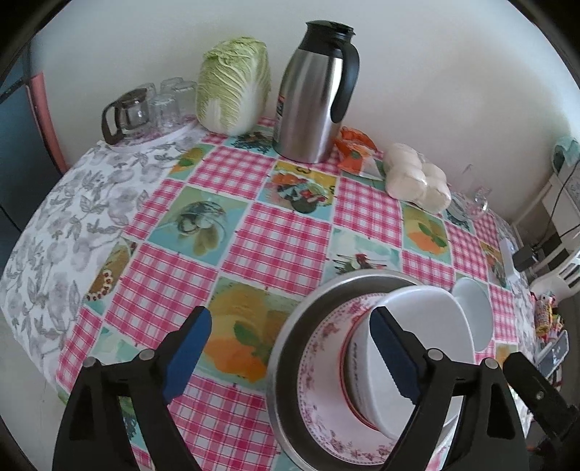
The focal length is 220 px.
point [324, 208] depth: 34.5 cm
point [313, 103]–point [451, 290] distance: 35.1 cm
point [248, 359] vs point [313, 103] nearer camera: point [248, 359]
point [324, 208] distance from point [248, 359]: 24.5 cm
